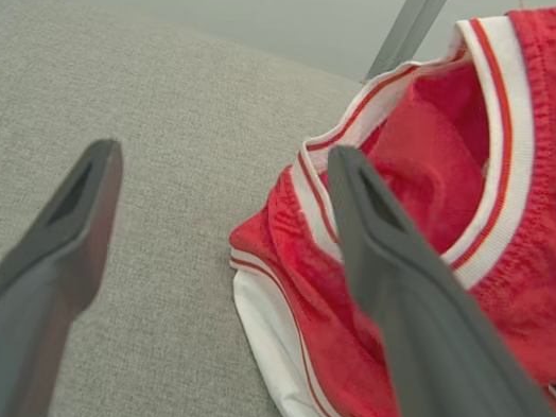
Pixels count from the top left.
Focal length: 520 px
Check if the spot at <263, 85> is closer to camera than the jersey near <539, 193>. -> no
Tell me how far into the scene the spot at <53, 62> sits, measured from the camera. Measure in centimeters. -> 36.5
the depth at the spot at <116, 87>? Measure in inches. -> 14.5
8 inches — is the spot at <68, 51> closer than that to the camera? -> no
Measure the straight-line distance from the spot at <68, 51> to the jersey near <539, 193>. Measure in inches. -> 13.5
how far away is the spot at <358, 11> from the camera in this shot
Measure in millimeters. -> 772
